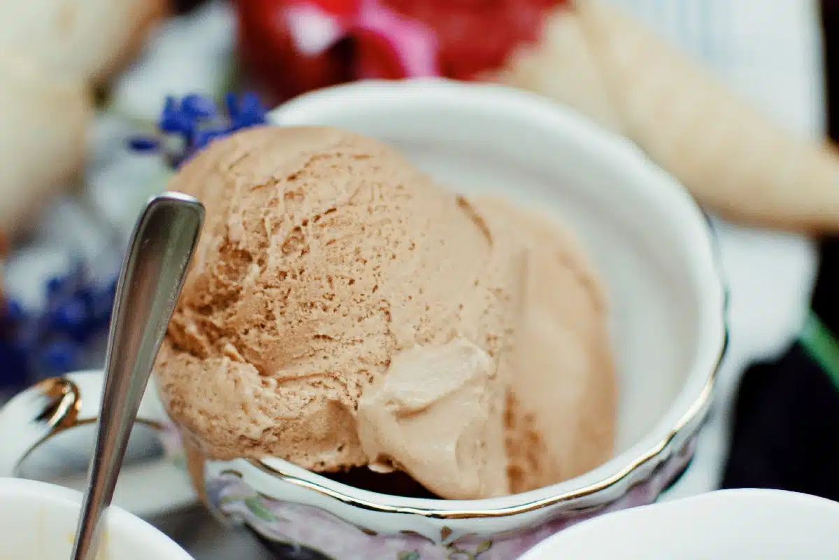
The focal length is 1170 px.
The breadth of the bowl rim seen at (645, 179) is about 9.1 centimeters.
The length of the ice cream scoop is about 7.6 centimeters.
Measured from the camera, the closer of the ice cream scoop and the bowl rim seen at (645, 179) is the ice cream scoop.
